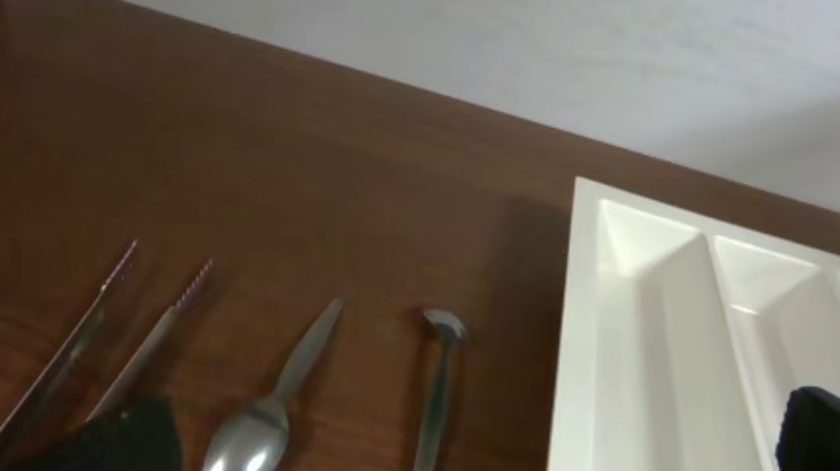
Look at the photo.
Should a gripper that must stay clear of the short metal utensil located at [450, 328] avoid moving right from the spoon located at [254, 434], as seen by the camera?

yes

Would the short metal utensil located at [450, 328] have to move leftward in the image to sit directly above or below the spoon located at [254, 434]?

yes

